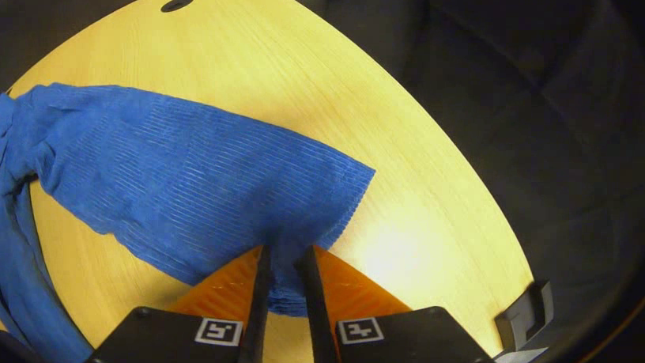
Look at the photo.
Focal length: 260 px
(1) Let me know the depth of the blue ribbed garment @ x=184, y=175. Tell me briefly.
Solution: 15.8 cm, roughly.
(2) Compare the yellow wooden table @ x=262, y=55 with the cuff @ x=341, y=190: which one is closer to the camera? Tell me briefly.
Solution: The cuff, I think.
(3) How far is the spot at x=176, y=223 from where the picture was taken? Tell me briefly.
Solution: Maybe 14.5 cm.
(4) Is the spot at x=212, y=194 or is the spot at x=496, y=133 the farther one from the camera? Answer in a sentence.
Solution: The spot at x=496, y=133 lies farther out.
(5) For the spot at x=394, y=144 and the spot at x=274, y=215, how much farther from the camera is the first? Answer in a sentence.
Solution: The spot at x=394, y=144 is farther by 2.4 cm.
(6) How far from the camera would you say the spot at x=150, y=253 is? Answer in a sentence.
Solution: Its depth is about 13.5 cm.
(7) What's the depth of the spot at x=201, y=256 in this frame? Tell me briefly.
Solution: 13.9 cm from the camera.
